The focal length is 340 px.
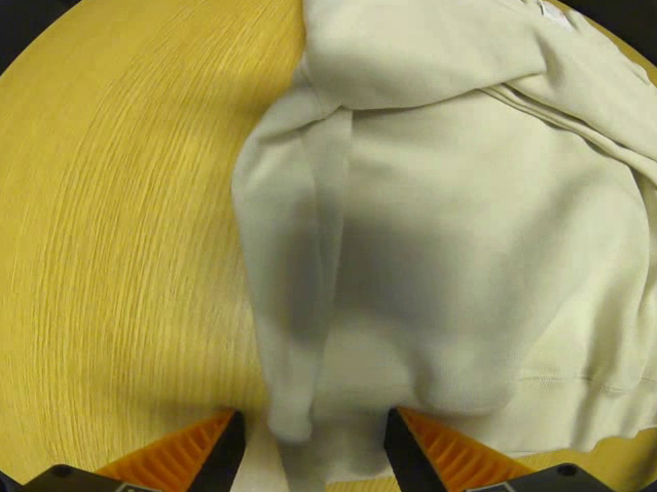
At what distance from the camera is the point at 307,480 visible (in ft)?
0.442

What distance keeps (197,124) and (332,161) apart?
0.077 metres

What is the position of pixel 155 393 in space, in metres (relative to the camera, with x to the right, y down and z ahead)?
(-0.092, 0.086, 0.140)

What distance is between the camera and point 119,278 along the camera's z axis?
14.4cm

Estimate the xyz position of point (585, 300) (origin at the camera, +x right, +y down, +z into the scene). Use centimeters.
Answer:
(14.6, 2.9, 14.3)

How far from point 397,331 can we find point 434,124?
11.3 centimetres

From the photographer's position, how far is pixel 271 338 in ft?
0.454

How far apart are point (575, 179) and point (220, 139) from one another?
0.646ft

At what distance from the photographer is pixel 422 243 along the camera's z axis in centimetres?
14.0

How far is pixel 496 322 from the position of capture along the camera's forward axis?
0.442ft

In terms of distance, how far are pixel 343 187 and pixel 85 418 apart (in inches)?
8.40

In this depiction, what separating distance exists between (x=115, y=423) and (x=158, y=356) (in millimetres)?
65

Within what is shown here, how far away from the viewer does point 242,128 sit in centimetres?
15.5

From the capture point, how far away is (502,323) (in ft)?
0.440

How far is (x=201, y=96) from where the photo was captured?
0.156 metres

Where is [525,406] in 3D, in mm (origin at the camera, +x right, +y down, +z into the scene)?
(108, 94, 133)

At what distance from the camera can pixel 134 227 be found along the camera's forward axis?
14.7 cm

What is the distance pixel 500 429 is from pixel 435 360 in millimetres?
68
